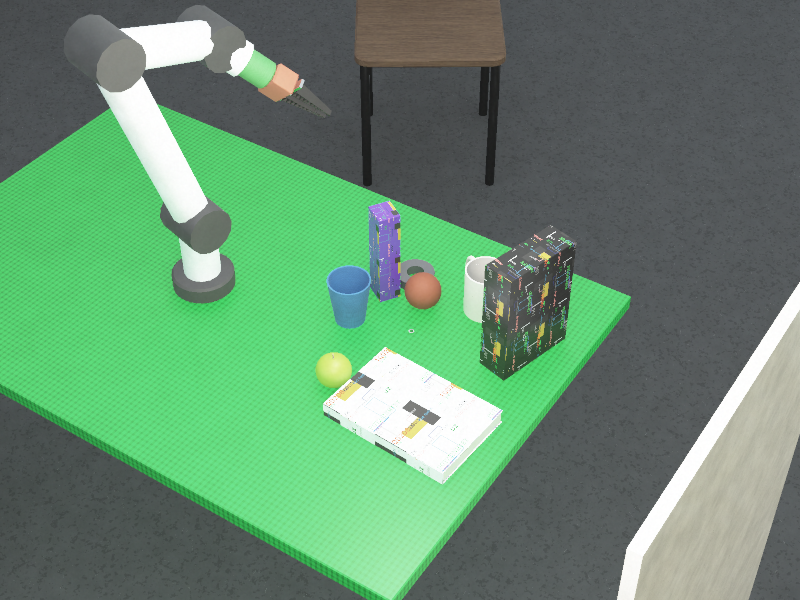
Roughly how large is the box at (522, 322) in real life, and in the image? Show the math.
Real size ≈ 24.1 cm
Edge pixels: (517, 371), (533, 235)
Apparent size = √((533 - 517)² + (371 - 235)²) = 137 px
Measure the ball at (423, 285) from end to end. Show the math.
Real size ≈ 6.6 cm
Edge pixels: (423, 272), (423, 309)
Apparent size = 309 - 272 = 37 px
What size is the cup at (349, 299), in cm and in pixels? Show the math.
Real size ≈ 11.0 cm
Edge pixels: (349, 266), (349, 328)
Apparent size = 328 - 266 = 62 px
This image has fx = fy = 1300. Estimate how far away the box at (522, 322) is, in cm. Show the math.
Depth = focal length · real size / apparent size = 1300 · 24.1 / 137 = 228.7 cm
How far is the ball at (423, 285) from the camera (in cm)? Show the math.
Depth = focal length · real size / apparent size = 1300 · 6.6 / 37 = 231.9 cm
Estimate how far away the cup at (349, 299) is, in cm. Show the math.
Depth = focal length · real size / apparent size = 1300 · 11.0 / 62 = 230.6 cm
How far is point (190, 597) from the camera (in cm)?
291.7
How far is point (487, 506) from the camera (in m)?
3.106
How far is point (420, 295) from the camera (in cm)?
229.3
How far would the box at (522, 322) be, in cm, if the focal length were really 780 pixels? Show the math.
Depth = focal length · real size / apparent size = 780 · 24.1 / 137 = 137.2 cm
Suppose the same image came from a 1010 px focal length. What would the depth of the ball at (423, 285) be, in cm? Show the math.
Depth = focal length · real size / apparent size = 1010 · 6.6 / 37 = 180.2 cm
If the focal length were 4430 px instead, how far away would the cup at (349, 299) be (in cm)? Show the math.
Depth = focal length · real size / apparent size = 4430 · 11.0 / 62 = 786.0 cm
